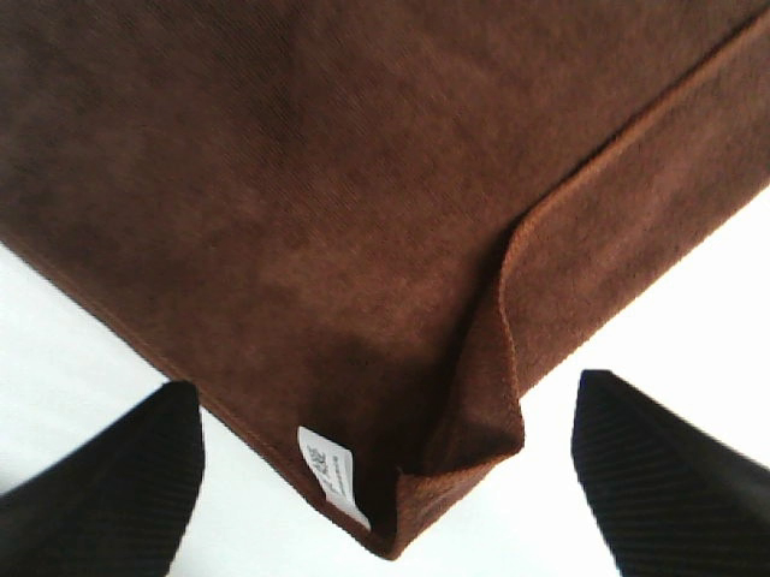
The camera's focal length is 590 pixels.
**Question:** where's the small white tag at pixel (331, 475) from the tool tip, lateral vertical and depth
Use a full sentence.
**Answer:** The move that takes the tool tip to the small white tag at pixel (331, 475), in its own frame, is 1.7 centimeters left, 7.0 centimeters down and 6.5 centimeters forward.

